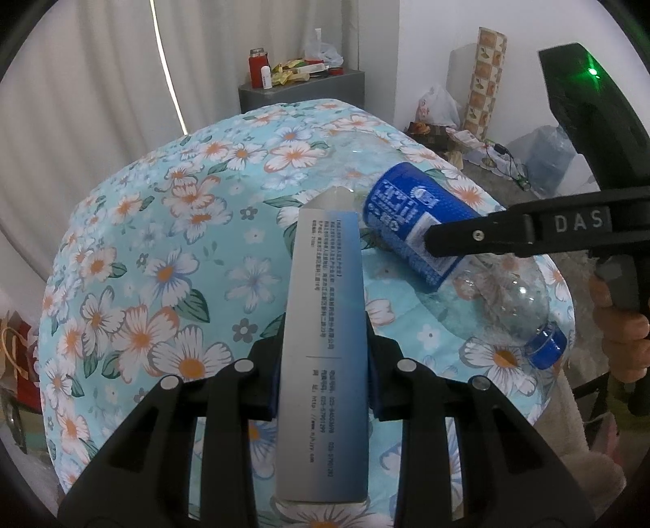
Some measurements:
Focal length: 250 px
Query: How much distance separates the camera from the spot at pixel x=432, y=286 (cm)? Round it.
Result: 17 cm
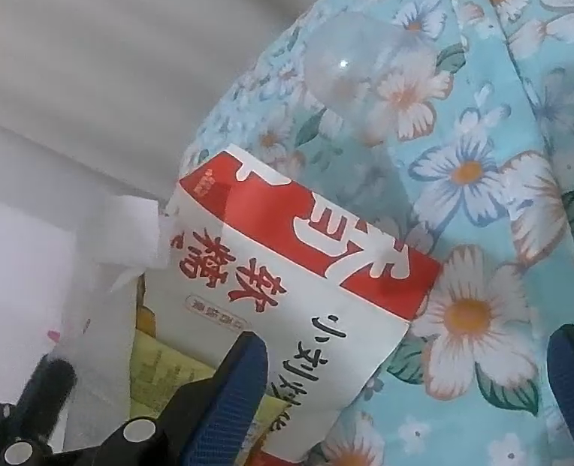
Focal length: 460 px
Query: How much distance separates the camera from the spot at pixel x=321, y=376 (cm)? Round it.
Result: 22 cm
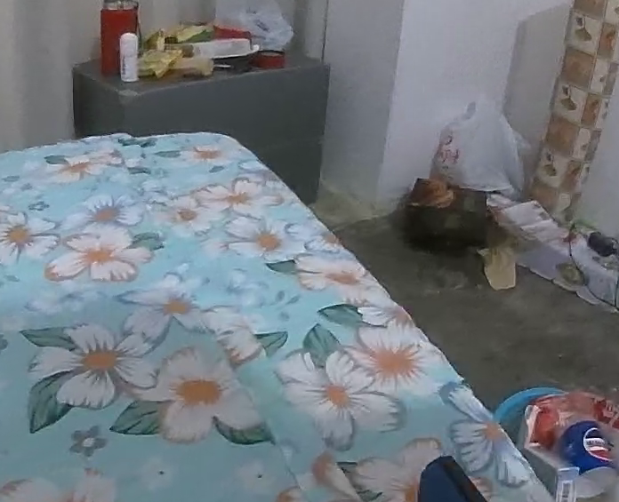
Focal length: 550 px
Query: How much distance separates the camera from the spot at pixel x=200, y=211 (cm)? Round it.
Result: 45 cm
